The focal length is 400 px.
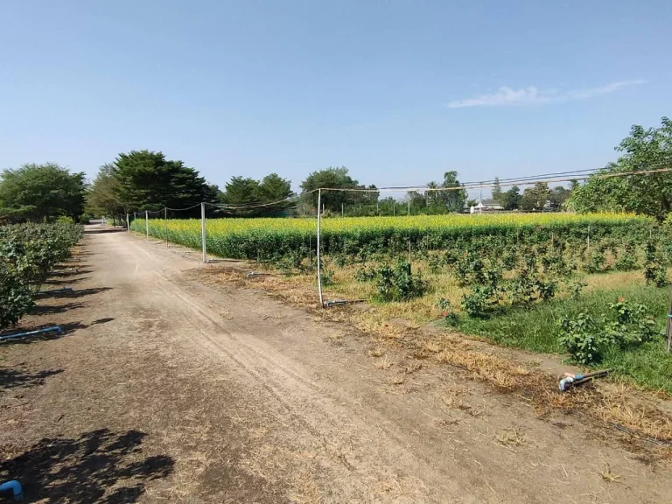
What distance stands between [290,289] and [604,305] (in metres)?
6.77

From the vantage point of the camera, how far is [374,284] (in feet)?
32.6

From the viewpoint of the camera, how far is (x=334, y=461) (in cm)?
307

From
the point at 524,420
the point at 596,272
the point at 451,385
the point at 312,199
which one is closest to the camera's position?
the point at 524,420

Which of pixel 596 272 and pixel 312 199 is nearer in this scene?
pixel 596 272

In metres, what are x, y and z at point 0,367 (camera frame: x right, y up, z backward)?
(-4.31, -1.48, -5.09)

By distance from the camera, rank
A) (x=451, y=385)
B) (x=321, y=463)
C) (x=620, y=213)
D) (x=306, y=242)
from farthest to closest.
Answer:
(x=620, y=213) → (x=306, y=242) → (x=451, y=385) → (x=321, y=463)

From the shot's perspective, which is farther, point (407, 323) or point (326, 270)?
point (326, 270)

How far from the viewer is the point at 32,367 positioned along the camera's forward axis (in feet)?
16.7

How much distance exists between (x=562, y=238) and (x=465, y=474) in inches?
738

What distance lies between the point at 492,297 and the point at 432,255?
6.28 metres

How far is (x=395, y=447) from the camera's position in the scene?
3242 mm

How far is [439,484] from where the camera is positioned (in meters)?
2.78

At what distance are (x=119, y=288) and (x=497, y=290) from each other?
9648mm

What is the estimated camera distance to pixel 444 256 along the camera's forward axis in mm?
12148

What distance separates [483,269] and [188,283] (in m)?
8.37

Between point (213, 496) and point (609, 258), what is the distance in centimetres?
1632

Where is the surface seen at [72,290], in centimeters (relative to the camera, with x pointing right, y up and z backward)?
(-706, -102, -1059)

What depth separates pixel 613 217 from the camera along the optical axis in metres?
30.6

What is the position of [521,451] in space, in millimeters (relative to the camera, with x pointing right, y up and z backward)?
(1487, -1599, -3166)

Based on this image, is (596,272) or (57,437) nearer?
(57,437)

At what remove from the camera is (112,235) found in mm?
37156

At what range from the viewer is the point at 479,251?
15.0 metres
